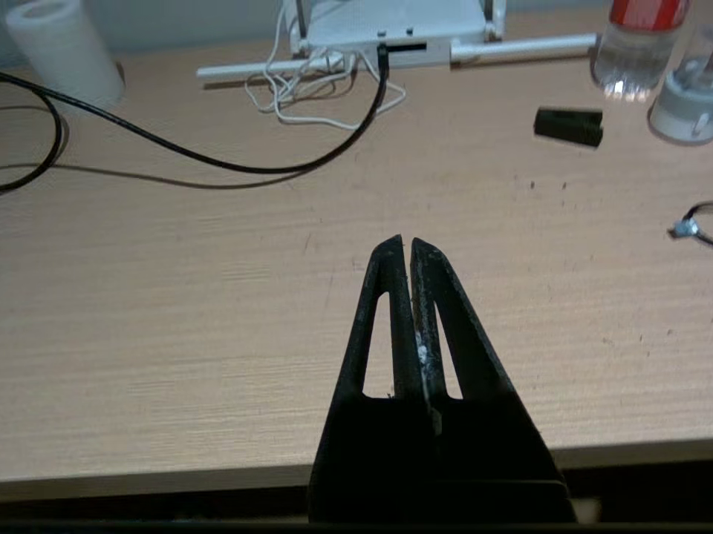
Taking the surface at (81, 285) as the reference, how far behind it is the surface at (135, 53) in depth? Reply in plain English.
24.1 centimetres farther.
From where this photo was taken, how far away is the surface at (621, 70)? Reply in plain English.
Roughly 45.8 centimetres.
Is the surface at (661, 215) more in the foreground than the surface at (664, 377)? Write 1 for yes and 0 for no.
0
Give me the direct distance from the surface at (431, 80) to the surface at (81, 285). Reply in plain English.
That's roughly 38.7 centimetres.
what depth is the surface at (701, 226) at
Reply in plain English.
The camera is 35.1 centimetres from the surface at (701, 226).
